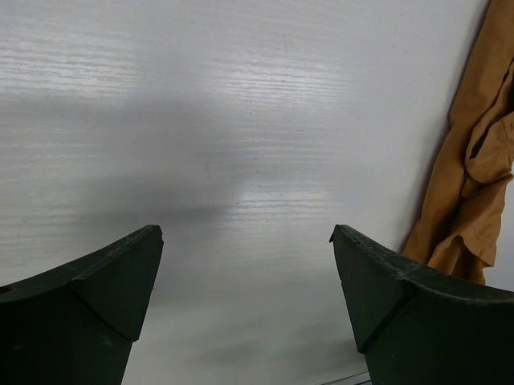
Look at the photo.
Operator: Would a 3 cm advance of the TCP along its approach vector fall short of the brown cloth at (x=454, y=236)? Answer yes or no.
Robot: Yes.
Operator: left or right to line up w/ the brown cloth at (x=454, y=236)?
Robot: Right.
